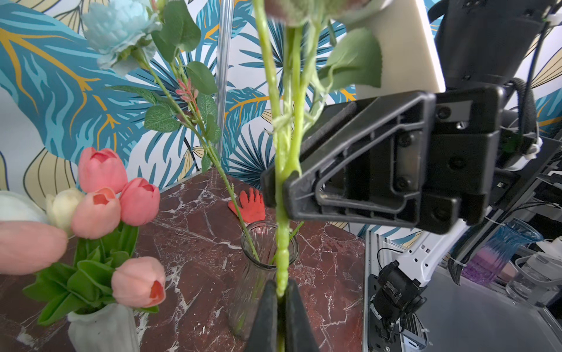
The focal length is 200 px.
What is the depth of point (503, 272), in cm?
69.5
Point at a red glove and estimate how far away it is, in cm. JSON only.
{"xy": [252, 209], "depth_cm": 71.5}
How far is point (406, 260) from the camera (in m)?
0.427
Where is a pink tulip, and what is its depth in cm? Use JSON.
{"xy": [139, 277], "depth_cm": 15.2}
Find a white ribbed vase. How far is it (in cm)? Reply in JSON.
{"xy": [104, 330], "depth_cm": 23.7}
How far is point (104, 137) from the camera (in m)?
0.510
